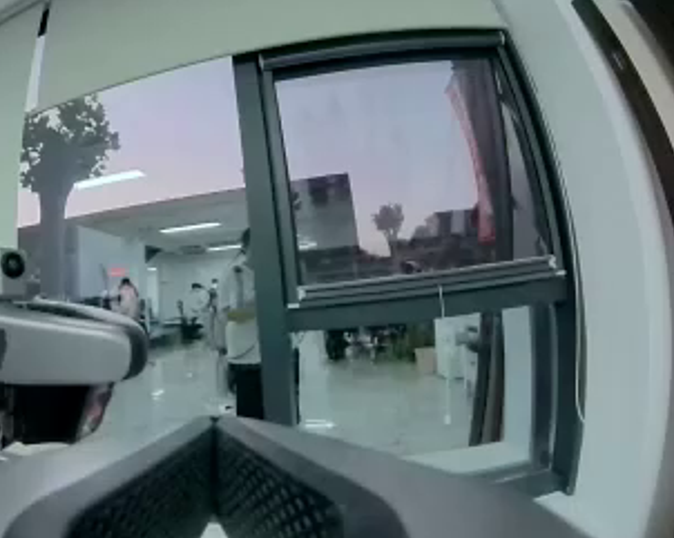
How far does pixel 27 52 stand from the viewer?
87.1 cm

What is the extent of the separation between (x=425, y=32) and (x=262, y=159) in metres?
0.704

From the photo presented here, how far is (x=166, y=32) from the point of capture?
93.3 cm

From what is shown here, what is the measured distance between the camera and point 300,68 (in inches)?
39.99

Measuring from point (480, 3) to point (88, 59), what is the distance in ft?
4.769

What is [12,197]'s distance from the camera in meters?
0.833

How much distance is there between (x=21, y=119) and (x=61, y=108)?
210 millimetres

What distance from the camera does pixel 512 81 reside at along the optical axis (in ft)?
3.463

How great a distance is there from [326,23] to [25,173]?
1228 millimetres

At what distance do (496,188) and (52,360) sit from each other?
119.4cm

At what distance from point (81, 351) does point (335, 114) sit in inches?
42.51

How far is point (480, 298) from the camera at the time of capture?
3.322 feet

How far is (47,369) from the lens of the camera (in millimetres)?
105

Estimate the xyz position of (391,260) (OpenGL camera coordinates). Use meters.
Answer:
(0.161, 0.026, -1.033)

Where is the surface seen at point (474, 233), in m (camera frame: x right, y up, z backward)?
(0.421, 0.104, -1.063)

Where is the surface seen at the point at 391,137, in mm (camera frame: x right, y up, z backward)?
(185, 406, -1058)

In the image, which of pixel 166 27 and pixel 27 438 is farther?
pixel 166 27

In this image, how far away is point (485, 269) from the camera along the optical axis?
39.96 inches

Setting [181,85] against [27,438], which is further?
[181,85]

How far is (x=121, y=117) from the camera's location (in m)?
0.920

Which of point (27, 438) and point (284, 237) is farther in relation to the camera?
point (284, 237)
